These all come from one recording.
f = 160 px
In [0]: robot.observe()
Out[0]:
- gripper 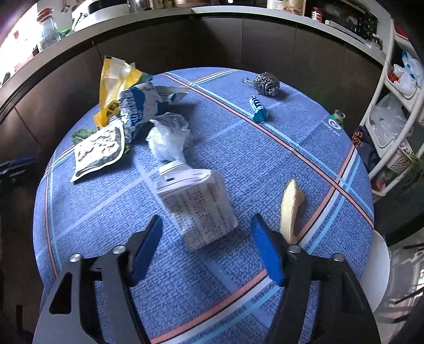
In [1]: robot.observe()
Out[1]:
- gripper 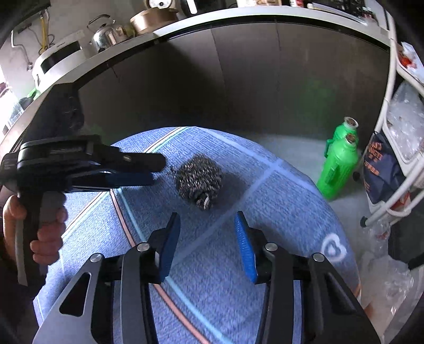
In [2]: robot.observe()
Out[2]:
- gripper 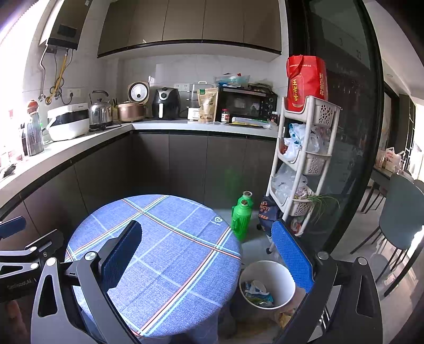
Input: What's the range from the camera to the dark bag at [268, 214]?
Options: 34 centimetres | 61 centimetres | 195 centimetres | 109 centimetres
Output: 109 centimetres
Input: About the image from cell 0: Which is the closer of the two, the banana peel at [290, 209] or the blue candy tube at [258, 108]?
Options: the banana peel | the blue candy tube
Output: the banana peel
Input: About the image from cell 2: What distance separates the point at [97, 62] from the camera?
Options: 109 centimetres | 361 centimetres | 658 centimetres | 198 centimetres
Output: 109 centimetres
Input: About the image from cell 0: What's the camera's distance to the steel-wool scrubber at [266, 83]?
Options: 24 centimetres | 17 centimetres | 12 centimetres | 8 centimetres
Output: 24 centimetres
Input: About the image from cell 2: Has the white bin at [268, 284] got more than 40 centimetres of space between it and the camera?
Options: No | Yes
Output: Yes
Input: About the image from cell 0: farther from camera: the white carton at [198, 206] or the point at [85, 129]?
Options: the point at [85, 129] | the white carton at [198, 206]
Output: the point at [85, 129]
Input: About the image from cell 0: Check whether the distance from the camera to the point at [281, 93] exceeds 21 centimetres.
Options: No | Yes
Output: Yes
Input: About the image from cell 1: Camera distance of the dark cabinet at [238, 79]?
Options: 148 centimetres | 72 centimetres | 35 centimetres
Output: 72 centimetres
